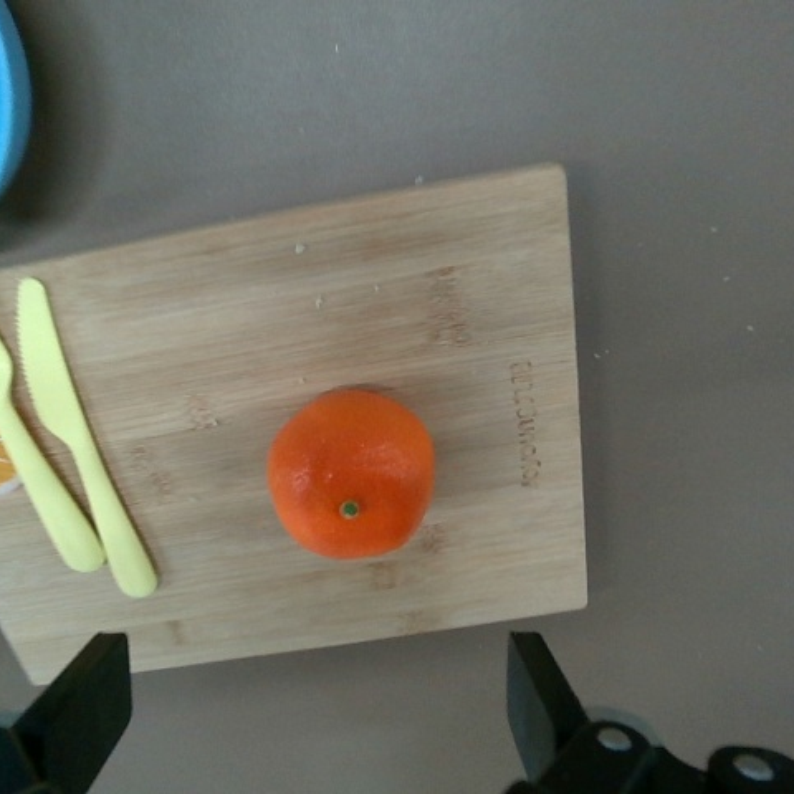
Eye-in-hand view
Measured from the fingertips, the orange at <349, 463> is 10.4 cm away.
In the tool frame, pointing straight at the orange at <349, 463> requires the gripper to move up.
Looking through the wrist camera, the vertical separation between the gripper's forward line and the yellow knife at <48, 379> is 6.2 cm up.
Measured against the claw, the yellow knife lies left.
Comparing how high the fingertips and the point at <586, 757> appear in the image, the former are higher.
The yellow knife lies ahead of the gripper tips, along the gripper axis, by 13.7 cm.
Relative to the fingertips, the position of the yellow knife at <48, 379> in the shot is higher.
